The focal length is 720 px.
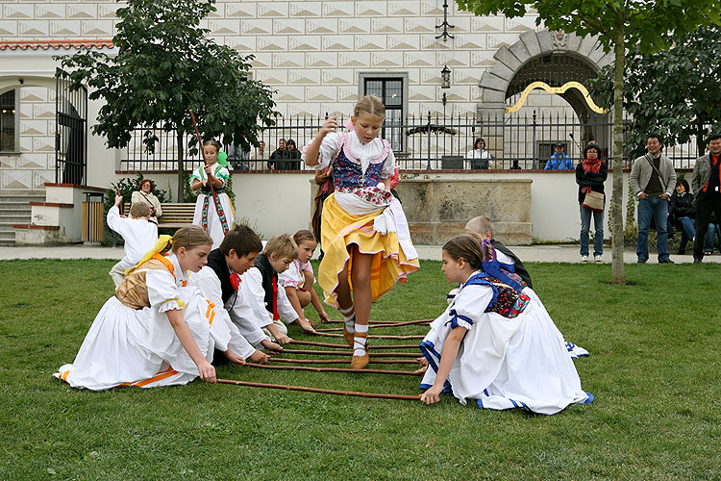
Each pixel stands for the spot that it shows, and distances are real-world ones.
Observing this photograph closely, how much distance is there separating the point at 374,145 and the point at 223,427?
95.4 inches

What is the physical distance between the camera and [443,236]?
14422mm

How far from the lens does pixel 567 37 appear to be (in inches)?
741

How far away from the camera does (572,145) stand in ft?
66.1

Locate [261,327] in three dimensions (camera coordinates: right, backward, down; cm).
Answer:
(-76, -552, 67)

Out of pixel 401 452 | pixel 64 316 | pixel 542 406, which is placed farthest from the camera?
pixel 64 316

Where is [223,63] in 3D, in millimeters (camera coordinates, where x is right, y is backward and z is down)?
(-2739, -14398, -3527)

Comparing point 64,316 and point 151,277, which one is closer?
point 151,277

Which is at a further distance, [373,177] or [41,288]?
[41,288]

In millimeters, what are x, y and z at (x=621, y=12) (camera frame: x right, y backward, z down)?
(2976, -8211, -2592)

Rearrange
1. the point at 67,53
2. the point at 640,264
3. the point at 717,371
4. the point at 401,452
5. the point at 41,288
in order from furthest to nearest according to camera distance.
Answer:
the point at 67,53 > the point at 640,264 > the point at 41,288 > the point at 717,371 > the point at 401,452

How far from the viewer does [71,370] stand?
4332mm

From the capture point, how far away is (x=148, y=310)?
4418 millimetres

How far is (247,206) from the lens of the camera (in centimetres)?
1620

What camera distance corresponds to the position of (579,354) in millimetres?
5109

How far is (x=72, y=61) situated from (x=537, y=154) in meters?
10.9

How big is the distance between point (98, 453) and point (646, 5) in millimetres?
7783

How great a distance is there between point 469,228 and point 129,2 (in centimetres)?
1220

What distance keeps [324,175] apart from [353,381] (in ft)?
5.01

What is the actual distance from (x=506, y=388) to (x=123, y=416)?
204 cm

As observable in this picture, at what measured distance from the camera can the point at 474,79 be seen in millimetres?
19000

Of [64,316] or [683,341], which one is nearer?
[683,341]

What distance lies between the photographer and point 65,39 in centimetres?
1933
